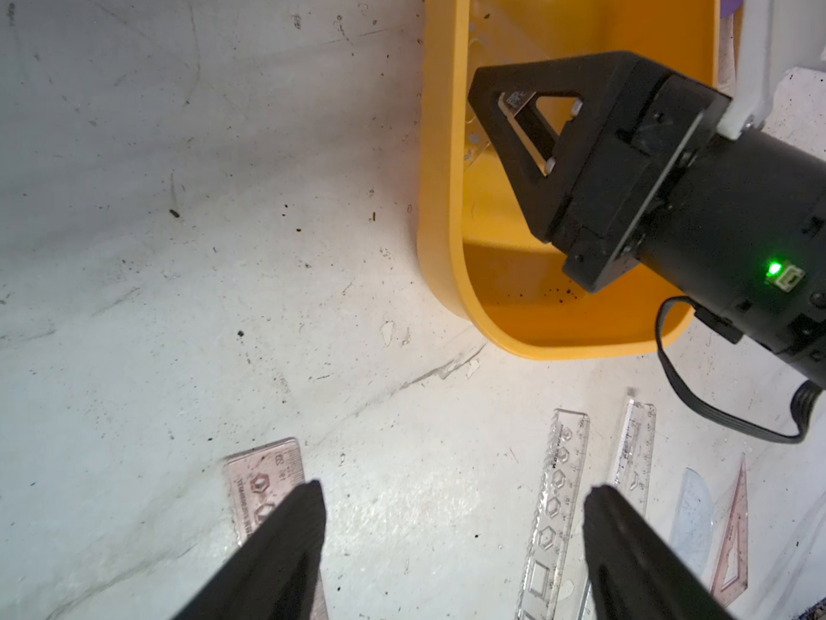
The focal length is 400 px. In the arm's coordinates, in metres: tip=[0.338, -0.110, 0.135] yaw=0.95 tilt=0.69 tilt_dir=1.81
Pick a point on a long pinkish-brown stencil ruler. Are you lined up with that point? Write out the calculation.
Long pinkish-brown stencil ruler: pixel (268, 480)
Where the gripper would land if it went straight down: (347, 397)
Error right in the picture ≈ -0.035 m
Error up in the picture ≈ -0.031 m
Picture right, in the arm's axes = (cos(yaw), sin(yaw)) = (cos(0.95), sin(0.95)) = (0.582, 0.813)
Picture up, in the arm's axes = (-sin(yaw), cos(yaw)) = (-0.813, 0.582)
Move = error right · picture right + error up · picture up = -0.035 · (0.582, 0.813) + (-0.031) · (-0.813, 0.582) = (0.005, -0.046) m
Goal = tip + move = (0.338, -0.110) + (0.005, -0.046) = (0.343, -0.156) m
Length of the move = √(0.005² + (-0.046)²) = 0.046 m
Lined up (within 0.02 m)? 0.046 ≥ 0.02, so no
